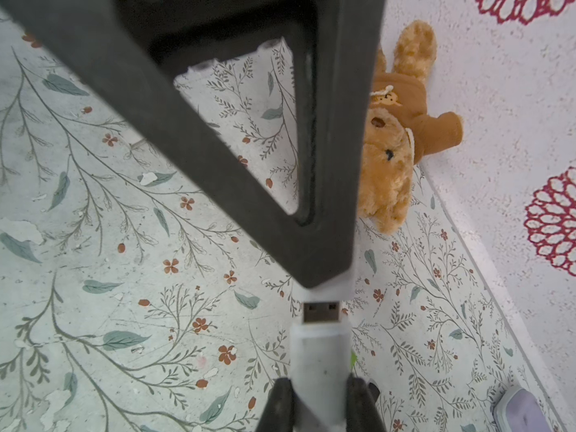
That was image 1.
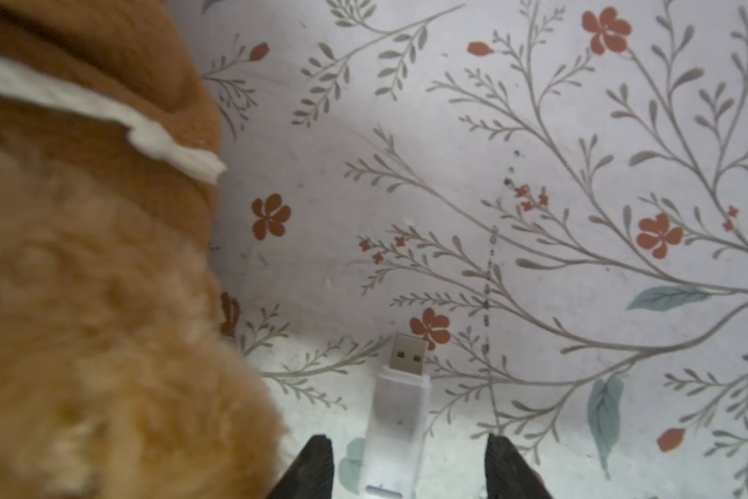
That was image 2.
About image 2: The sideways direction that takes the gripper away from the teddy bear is right.
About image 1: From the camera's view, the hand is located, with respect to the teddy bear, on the left.
